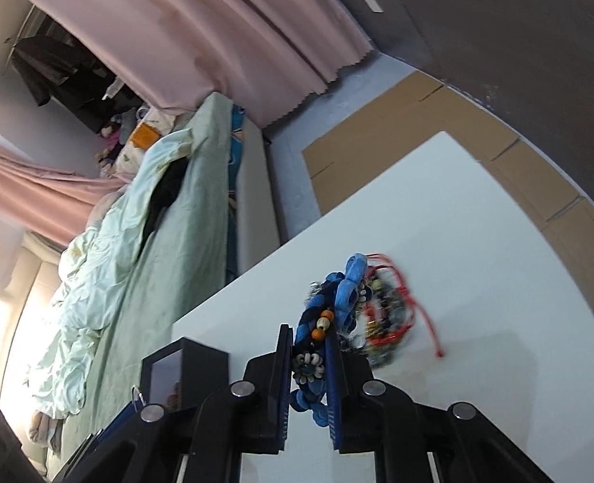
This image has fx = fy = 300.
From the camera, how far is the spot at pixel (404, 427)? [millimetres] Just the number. 57
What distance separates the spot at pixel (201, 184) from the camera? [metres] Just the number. 0.769
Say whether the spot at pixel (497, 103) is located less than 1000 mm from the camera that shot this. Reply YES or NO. YES
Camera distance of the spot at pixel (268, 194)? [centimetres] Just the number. 110.5
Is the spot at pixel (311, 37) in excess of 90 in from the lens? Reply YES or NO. NO
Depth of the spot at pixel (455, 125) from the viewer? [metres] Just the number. 0.817
